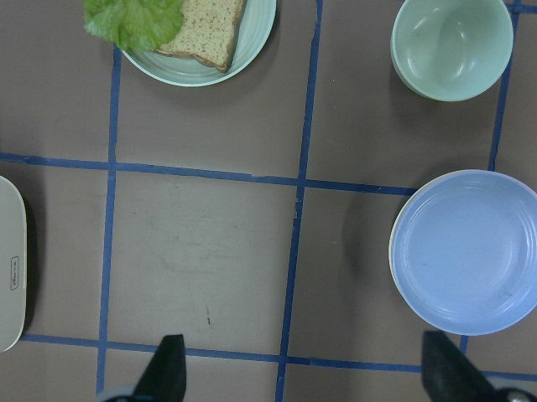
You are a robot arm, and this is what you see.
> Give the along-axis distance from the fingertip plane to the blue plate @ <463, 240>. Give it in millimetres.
343
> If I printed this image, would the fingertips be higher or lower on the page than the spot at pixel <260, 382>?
higher
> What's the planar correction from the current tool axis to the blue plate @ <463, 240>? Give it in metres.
0.234 to the right, then 0.031 down
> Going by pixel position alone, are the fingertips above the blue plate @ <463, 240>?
no
